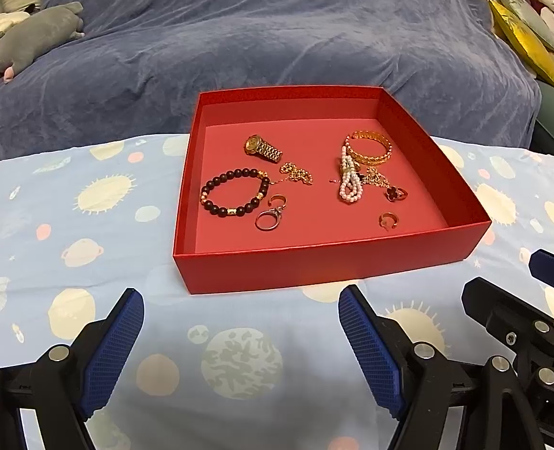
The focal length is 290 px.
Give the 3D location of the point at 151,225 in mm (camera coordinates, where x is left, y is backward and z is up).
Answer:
(110, -246, -1)

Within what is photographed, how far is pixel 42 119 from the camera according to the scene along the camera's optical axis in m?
0.64

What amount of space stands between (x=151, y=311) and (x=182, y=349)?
0.126 feet

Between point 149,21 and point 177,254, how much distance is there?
1.06m

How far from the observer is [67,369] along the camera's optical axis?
0.185 feet

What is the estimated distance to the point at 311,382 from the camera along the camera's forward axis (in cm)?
17.0

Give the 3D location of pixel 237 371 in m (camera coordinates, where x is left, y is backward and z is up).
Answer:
(0.023, -0.172, -0.094)

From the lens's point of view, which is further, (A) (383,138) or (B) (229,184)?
(A) (383,138)

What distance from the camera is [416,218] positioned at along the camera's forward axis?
0.859 feet

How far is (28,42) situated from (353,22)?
1.12m

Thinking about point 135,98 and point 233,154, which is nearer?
point 233,154

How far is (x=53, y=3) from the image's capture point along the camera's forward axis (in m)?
0.77

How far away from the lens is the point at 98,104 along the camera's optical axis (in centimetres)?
65.5

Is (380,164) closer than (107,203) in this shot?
No

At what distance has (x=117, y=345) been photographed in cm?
7.8

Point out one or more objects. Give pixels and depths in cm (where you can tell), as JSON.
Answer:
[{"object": "shallow red box", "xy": [313, 264], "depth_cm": 19.3}, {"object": "gold watch", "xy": [262, 147], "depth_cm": 30.9}, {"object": "gold bangle", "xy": [368, 148]}, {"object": "dark bead bracelet", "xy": [234, 193]}, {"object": "pearl strand", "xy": [351, 181]}, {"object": "light blue planet-print cloth", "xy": [50, 276], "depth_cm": 19.9}]

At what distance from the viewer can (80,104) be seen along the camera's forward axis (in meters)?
0.64

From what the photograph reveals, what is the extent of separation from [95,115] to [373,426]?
0.88 metres
